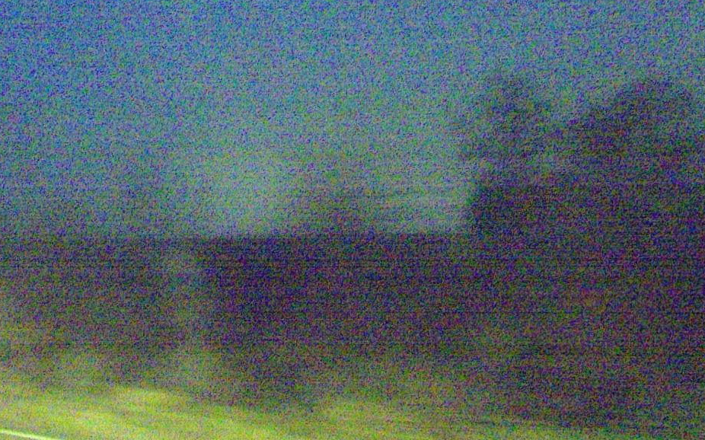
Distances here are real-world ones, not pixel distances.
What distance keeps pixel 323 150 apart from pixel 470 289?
3.08 meters

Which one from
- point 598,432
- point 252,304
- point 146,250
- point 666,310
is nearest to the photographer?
point 598,432

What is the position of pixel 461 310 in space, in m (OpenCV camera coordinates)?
(1.38, 1.15, 10.13)

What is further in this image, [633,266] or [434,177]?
[434,177]

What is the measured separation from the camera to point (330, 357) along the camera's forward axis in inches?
423

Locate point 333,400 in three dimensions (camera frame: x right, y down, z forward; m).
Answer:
(-0.26, 2.32, 9.96)

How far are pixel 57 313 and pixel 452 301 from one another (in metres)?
9.99

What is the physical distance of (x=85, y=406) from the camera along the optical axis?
1114 cm

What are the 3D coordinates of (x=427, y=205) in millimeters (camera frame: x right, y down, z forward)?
(953, -171, 10377)

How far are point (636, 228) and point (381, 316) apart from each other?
3213 mm

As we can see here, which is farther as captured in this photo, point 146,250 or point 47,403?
point 146,250

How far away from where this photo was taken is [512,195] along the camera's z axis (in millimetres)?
10331

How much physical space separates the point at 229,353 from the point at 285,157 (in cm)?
330

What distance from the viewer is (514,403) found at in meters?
9.02

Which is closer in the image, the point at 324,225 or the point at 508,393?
the point at 508,393

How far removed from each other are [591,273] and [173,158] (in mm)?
8939

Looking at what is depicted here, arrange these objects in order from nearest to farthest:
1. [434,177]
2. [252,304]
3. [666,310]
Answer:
[666,310]
[434,177]
[252,304]

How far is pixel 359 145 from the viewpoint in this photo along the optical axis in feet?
37.8

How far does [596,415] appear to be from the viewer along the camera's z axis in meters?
8.47

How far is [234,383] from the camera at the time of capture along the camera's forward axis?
37.7ft

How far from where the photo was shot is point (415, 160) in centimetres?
1108

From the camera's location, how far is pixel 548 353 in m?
9.89

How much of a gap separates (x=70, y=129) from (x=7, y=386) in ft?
42.7
